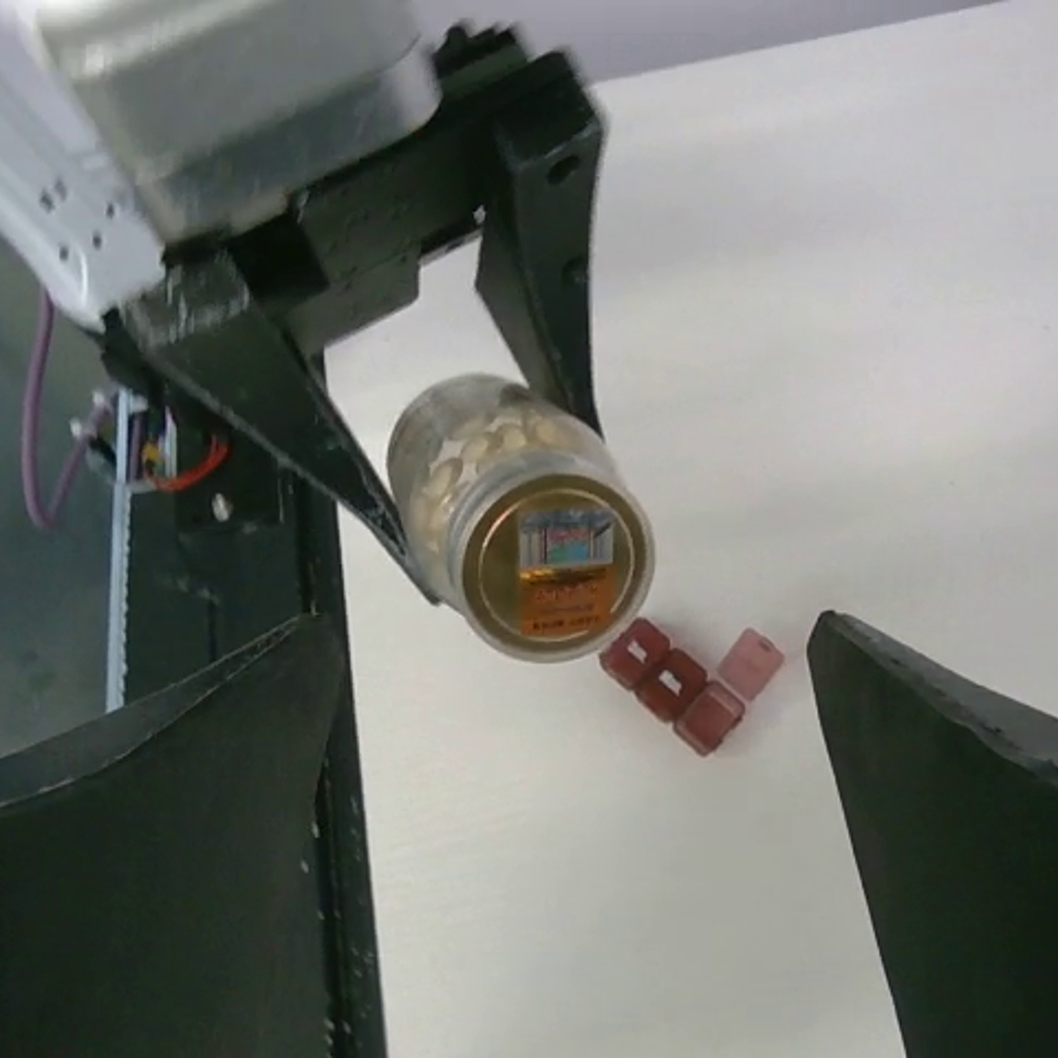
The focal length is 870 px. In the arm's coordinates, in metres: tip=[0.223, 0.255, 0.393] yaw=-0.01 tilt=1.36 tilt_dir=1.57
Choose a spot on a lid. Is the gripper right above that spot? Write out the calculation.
Lid: at (558, 556)
Where the gripper would land: (619, 864)
Error right in the image ≈ -0.004 m
Error up in the image ≈ 0.019 m
Image right, in the arm's axes = (cos(yaw), sin(yaw)) = (cos(-0.01), sin(-0.01)) = (1.000, -0.010)
Image up, in the arm's axes = (-sin(yaw), cos(yaw)) = (0.010, 1.000)
Move = error right * image right + error up * image up = -0.004 * (1.000, -0.010) + 0.019 * (0.010, 1.000) = (-0.004, 0.019) m
Target = tip + move = (0.223, 0.255) + (-0.004, 0.019) = (0.219, 0.274) m
Length of the move = sqrt((-0.004)^2 + 0.019^2) = 0.019 m
Lined up (within 0.02 m)? 0.019 < 0.02, so yes
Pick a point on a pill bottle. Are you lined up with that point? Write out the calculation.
Pill bottle: at (523, 523)
Where the gripper would land: (619, 864)
Error right in the image ≈ -0.010 m
Error up in the image ≈ 0.023 m
Image right, in the arm's axes = (cos(yaw), sin(yaw)) = (cos(-0.01), sin(-0.01)) = (1.000, -0.010)
Image up, in the arm's axes = (-sin(yaw), cos(yaw)) = (0.010, 1.000)
Move = error right * image right + error up * image up = -0.010 * (1.000, -0.010) + 0.023 * (0.010, 1.000) = (-0.010, 0.023) m
Target = tip + move = (0.223, 0.255) + (-0.010, 0.023) = (0.213, 0.278) m
Length of the move = sqrt((-0.010)^2 + 0.023^2) = 0.025 m
Lined up (within 0.02 m)? 0.025 >= 0.02, so no
